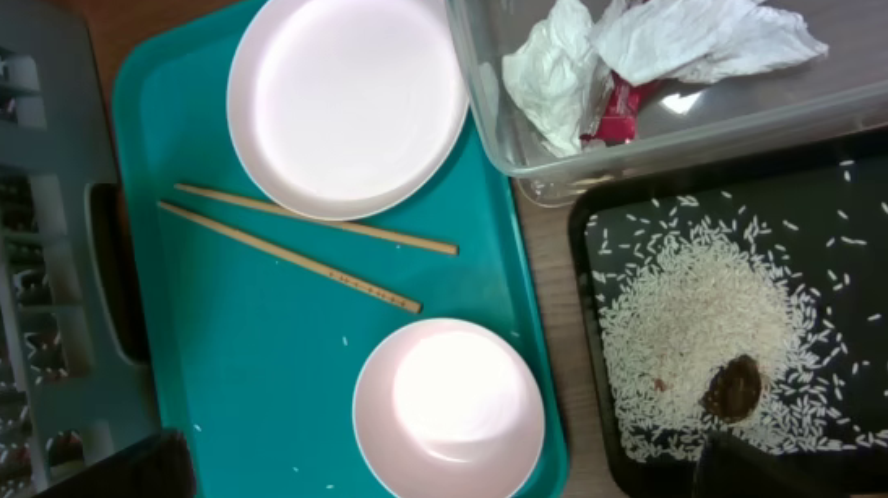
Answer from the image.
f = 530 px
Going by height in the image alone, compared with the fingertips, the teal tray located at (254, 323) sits higher.
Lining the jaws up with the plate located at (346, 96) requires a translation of 2.8 inches to the left and 0.9 inches up.
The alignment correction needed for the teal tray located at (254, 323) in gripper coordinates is 5.8 inches to the left and 5.4 inches down.
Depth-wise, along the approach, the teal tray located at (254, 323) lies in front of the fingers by 10.9 inches.
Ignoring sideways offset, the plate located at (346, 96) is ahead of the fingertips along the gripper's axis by 13.0 inches.
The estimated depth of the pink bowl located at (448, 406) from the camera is 14.0 inches.
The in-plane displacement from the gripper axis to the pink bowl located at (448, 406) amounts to 0.1 inches to the right and 6.4 inches down.
